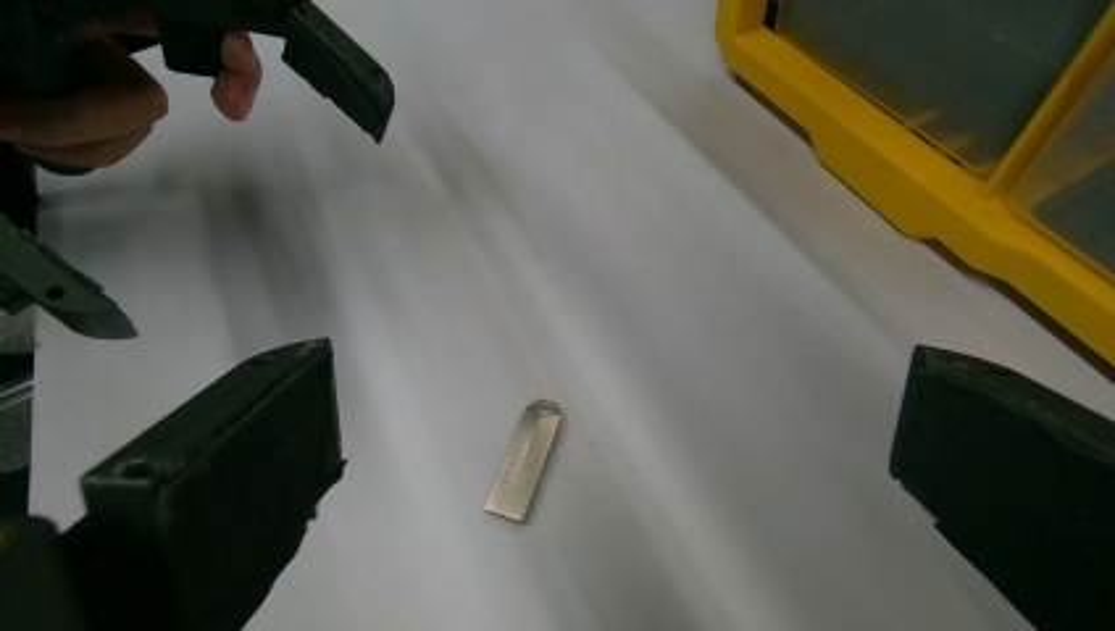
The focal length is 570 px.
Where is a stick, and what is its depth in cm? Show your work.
Location: (524, 461)
Edges: (503, 516), (547, 400)
Apparent size = sqrt((547 - 503)^2 + (516 - 400)^2) = 124 px
Physical size: about 3.8 cm
Depth = focal length * physical size / apparent size = 570 * 3.8 / 124 = 17.5 cm
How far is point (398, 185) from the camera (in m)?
0.259
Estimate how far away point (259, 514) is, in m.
0.067
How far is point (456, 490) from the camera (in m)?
0.178
